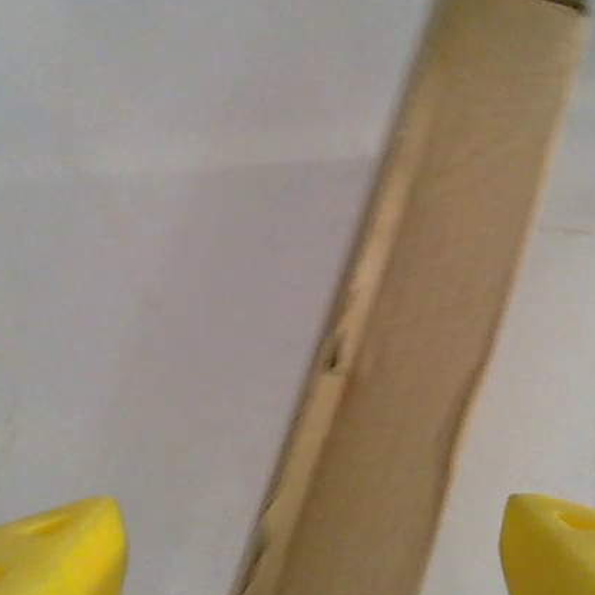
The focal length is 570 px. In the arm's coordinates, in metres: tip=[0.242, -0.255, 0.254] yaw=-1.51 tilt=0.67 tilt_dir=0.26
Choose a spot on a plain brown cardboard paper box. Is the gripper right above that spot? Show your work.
Plain brown cardboard paper box: at (346, 534)
Spot straight below the gripper: (353, 482)
Gap right in the image ≈ -0.003 m
Gap up in the image ≈ -0.015 m
Image right, in the arm's axes = (cos(yaw), sin(yaw)) = (cos(-1.51), sin(-1.51)) = (0.061, -0.998)
Image up, in the arm's axes = (-sin(yaw), cos(yaw)) = (0.998, 0.061)
Move = gap right * image right + gap up * image up = -0.003 * (0.061, -0.998) + (-0.015) * (0.998, 0.061) = (-0.015, 0.002) m
Target = tip + move = (0.242, -0.255) + (-0.015, 0.002) = (0.227, -0.253) m
Length of the move = sqrt((-0.015)^2 + 0.002^2) = 0.015 m
Lined up (within 0.02 m)? 0.015 < 0.02, so yes
